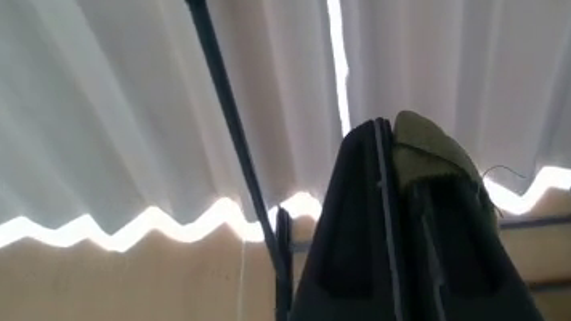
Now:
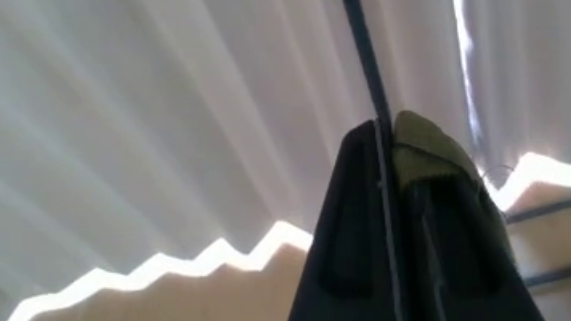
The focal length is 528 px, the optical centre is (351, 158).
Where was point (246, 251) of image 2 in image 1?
[110, 230]
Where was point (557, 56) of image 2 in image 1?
[434, 95]
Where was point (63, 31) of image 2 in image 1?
out of view
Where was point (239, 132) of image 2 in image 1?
[108, 111]
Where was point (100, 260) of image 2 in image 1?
out of view
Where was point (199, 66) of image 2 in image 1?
[64, 39]
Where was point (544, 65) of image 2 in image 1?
[422, 100]
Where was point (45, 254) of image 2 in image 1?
out of view
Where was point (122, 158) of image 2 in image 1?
out of view
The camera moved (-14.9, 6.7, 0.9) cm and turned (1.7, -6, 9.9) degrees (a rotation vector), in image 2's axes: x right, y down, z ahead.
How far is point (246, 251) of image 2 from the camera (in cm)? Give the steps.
Same point in image 1: (110, 230)
Lens distortion: small
With the camera's turn undone = (110, 230) rotated by (-1.7, 6, -9.9) degrees = (189, 277)
Disparity in x = 189 - 246 = -57 px
Pixels from centre = 189 - 351 = -162 px
Depth = (focal length · move right - pixels from centre · move ahead) / disparity = (528 · (-14.9) - (-162) · 0.9) / (-57) = (-7867.2 - (-145.8)) / (-57) = -7721.4 / (-57) = 135.5 cm
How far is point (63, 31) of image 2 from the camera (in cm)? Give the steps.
Same point in image 1: out of view, so can't triangulate
Depth by eye ≈ 82.6 cm
